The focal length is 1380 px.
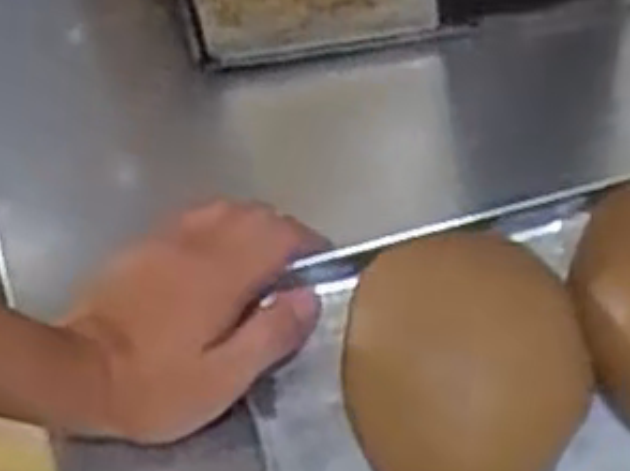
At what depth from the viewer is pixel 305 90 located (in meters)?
0.782

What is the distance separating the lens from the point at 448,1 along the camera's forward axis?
0.765m

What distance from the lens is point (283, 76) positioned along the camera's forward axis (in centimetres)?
77.5

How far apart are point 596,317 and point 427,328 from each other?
7.3 cm

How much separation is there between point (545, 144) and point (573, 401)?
21.3cm

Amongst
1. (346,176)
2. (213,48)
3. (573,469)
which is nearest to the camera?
(573,469)

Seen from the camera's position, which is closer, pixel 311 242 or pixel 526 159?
pixel 311 242

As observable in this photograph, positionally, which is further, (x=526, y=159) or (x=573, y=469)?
(x=526, y=159)

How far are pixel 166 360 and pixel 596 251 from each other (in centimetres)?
19.8

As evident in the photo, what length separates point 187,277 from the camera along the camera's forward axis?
630 millimetres

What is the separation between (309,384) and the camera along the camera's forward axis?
638mm

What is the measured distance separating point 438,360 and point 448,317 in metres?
0.019

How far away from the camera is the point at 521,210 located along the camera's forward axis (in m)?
0.655

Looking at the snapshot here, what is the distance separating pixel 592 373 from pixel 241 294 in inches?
6.32

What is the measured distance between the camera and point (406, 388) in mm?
596

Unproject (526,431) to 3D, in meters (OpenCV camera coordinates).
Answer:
(0.090, 0.083, 0.582)

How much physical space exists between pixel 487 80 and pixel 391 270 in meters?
0.178

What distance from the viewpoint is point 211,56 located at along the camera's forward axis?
75.1 cm

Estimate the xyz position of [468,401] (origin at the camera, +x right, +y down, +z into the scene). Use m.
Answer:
(0.066, 0.071, 0.588)

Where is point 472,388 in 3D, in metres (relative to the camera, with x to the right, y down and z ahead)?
(0.068, 0.066, 0.588)

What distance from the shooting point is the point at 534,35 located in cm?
75.9

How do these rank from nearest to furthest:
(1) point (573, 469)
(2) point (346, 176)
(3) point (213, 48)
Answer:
(1) point (573, 469) < (3) point (213, 48) < (2) point (346, 176)
